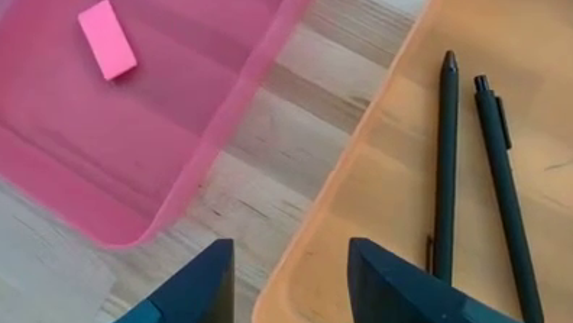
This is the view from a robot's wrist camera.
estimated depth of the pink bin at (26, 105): 11.3 inches
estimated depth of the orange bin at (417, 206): 10.7 inches
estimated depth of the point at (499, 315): 2.8 inches
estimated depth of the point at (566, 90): 10.9 inches
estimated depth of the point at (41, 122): 11.2 inches
